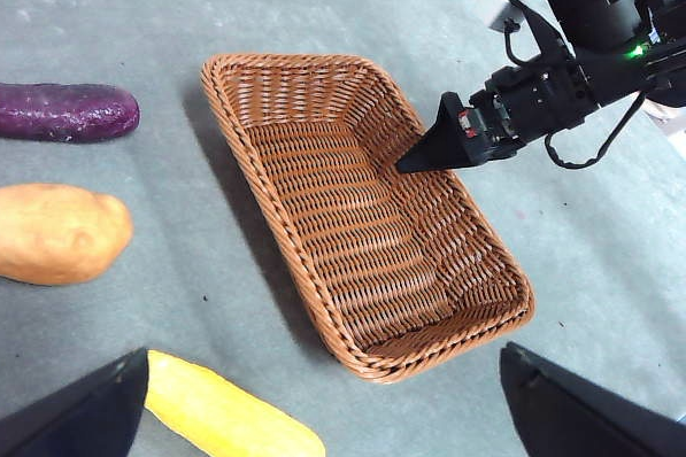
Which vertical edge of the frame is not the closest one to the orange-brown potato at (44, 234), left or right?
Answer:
Right.
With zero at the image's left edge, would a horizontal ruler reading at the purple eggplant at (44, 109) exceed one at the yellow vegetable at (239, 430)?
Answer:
No.
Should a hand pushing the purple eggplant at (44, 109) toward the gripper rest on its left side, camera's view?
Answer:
Yes.
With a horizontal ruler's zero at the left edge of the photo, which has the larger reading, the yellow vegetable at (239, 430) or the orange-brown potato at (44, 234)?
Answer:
The yellow vegetable.
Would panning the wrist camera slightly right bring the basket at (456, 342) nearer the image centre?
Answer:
Yes.
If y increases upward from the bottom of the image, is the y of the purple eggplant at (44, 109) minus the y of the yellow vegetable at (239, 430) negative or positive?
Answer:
Positive.
